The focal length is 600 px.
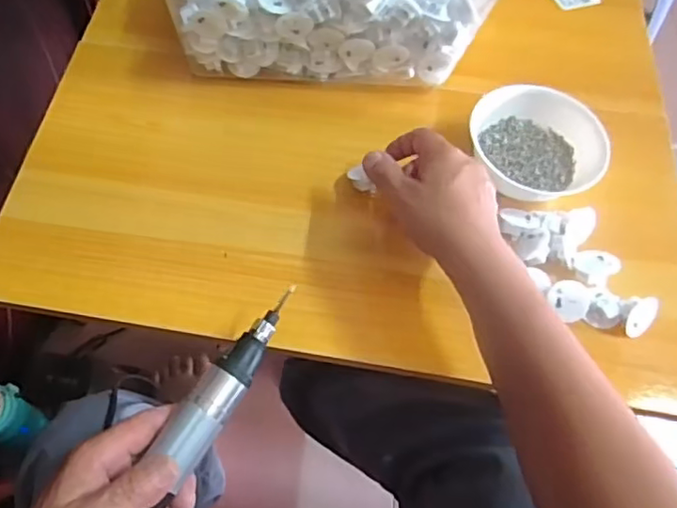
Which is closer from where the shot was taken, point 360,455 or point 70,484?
point 70,484

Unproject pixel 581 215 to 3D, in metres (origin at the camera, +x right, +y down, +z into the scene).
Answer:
(0.200, -0.034, 0.542)

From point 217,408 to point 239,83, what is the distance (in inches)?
13.57

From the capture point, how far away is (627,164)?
605 mm

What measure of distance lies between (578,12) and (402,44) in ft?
0.825

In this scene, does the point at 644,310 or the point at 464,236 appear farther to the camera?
the point at 644,310

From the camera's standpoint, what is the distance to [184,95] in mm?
580

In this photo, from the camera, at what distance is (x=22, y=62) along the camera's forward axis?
0.724 m

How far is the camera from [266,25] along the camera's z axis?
518mm

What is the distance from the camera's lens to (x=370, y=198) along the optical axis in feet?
1.783

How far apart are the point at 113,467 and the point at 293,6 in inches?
15.04

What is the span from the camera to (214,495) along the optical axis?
0.768 meters

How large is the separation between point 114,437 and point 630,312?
395 mm

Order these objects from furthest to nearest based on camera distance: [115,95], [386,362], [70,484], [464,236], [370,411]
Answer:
[370,411] > [115,95] > [386,362] > [464,236] > [70,484]

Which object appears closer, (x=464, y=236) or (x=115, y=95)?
(x=464, y=236)

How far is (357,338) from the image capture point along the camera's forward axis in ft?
1.592

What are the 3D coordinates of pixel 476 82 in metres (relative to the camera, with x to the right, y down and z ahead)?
(0.147, -0.190, 0.683)

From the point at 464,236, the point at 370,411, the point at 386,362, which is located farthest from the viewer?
the point at 370,411

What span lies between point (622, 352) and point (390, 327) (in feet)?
0.624

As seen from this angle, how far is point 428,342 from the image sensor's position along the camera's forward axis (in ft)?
1.610

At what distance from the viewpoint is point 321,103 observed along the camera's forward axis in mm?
622

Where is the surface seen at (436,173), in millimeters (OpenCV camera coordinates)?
(68, -59, 449)

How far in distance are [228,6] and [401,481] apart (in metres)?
0.450
